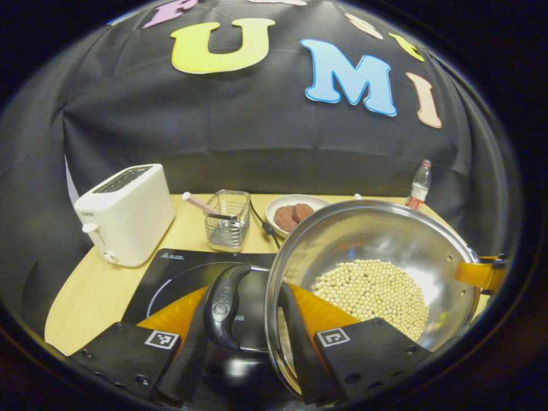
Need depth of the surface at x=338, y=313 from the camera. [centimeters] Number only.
8.8
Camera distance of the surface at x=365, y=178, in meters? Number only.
0.608
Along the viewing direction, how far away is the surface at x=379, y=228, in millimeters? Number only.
227
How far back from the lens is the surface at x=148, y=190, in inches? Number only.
12.3
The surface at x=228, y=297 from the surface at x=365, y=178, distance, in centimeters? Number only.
65.3
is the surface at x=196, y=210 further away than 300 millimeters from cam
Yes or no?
yes
